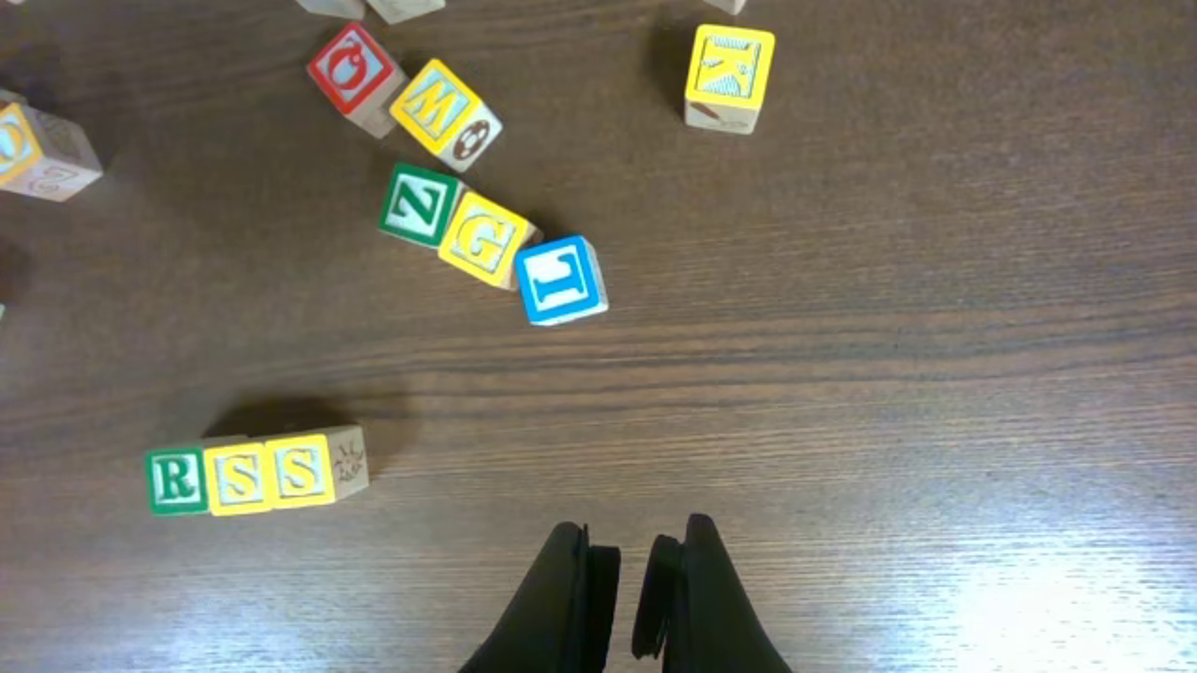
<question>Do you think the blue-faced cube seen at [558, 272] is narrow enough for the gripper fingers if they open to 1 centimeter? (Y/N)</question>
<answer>N</answer>
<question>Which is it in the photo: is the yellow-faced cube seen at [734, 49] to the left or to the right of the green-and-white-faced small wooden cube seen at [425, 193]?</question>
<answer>Right</answer>
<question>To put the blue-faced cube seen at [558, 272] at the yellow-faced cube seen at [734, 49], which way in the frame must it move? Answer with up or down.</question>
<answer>Up</answer>
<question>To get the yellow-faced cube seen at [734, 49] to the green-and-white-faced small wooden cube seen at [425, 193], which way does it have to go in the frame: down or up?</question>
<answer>Down</answer>
